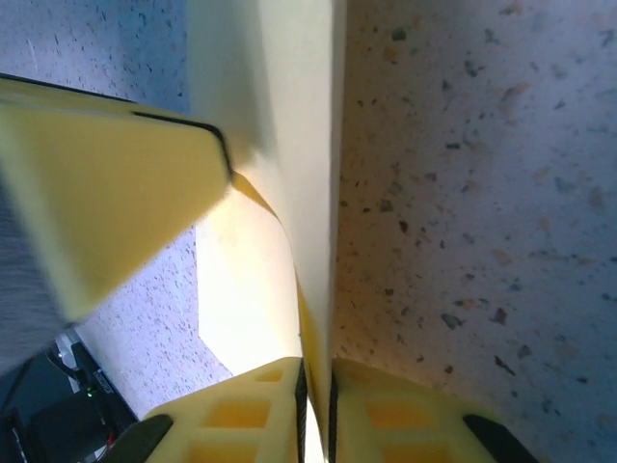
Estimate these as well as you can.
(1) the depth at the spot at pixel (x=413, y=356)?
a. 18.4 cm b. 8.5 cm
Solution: b. 8.5 cm
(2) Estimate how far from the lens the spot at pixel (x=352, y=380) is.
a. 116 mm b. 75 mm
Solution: b. 75 mm
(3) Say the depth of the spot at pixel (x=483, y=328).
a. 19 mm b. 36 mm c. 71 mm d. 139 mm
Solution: c. 71 mm
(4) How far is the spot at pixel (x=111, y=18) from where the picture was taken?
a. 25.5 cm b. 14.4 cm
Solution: b. 14.4 cm
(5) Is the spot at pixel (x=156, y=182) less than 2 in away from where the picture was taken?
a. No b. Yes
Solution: a. No
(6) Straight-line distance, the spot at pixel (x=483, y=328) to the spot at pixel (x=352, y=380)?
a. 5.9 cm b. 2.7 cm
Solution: b. 2.7 cm
